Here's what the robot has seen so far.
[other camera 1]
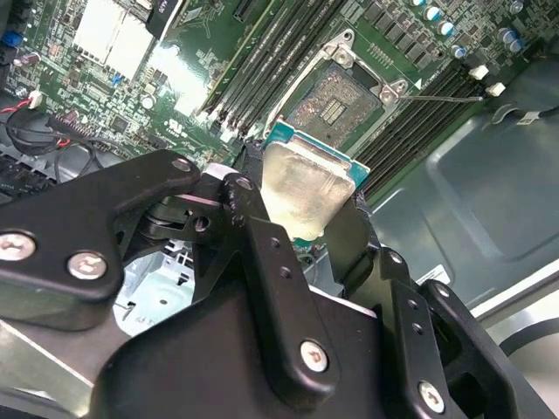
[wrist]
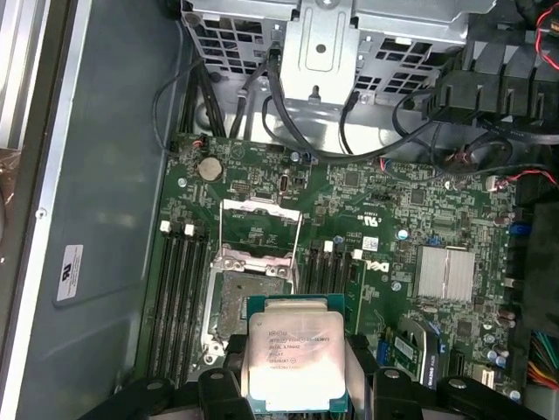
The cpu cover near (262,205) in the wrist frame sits 30.0 cm from the camera.
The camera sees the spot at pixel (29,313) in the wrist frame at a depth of 15.1 cm.
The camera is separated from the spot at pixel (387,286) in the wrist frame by 29.4 cm.
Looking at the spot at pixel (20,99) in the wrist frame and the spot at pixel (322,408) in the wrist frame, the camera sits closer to the spot at pixel (322,408) in the wrist frame.
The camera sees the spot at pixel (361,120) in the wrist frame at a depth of 31.8 cm.
